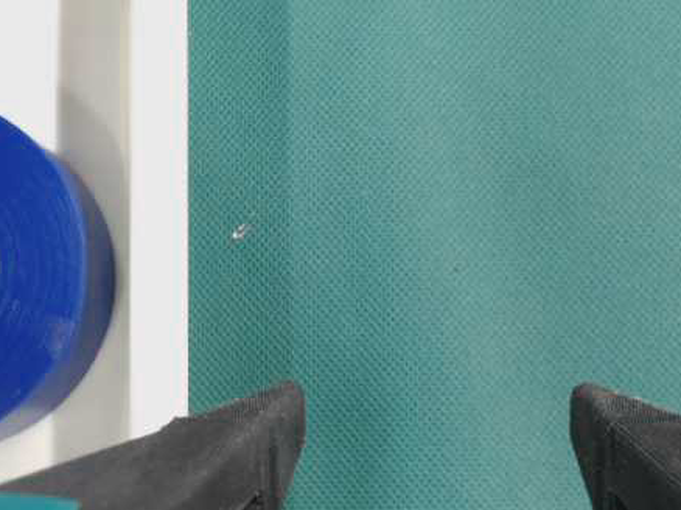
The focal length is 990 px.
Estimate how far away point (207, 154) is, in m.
0.23
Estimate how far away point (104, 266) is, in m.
0.22
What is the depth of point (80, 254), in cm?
20.5
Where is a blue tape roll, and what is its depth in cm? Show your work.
Pixel: (30, 349)
Edge pixels: (17, 129), (17, 429)
Apparent size = 429 − 129 = 300 px
Actual size ≈ 6.4 cm
Distance from the camera = focal length × actual size ÷ apparent size = 990 × 6.4 ÷ 300 = 21.1 cm
